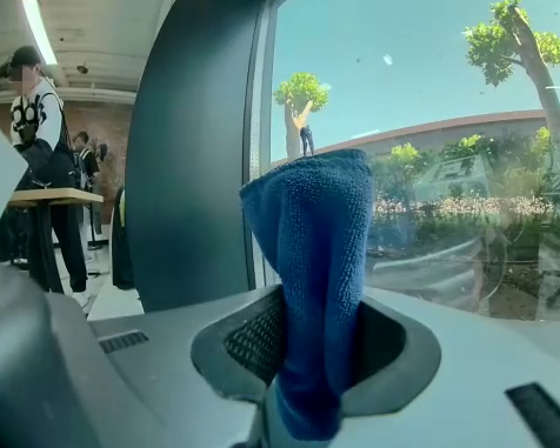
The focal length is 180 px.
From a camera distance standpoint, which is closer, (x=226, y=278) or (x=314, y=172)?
(x=314, y=172)

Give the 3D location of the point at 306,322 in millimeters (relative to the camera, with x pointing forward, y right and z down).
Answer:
(82, 11, 48)

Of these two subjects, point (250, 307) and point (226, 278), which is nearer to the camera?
point (250, 307)

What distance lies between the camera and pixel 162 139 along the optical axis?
14.8 centimetres

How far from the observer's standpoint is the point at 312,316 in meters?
0.080

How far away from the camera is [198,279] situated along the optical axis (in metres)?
0.183

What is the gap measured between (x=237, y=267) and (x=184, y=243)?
2.47 inches

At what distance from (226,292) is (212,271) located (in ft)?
0.101

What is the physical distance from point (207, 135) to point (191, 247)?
0.113 metres

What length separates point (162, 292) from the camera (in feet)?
0.538

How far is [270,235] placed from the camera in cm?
9.3

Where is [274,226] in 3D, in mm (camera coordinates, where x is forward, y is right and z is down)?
(91, -3, 1)

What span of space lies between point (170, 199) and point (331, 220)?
15.4 centimetres

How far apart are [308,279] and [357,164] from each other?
0.059 meters

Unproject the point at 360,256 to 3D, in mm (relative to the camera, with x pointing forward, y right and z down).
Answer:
(72, 34, 15)

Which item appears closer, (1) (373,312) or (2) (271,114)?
(1) (373,312)

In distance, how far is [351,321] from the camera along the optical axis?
0.238ft

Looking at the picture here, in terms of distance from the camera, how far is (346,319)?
73 mm

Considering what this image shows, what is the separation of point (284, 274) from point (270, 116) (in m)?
0.189

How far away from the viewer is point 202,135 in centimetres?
16.7

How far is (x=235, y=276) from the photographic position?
206mm
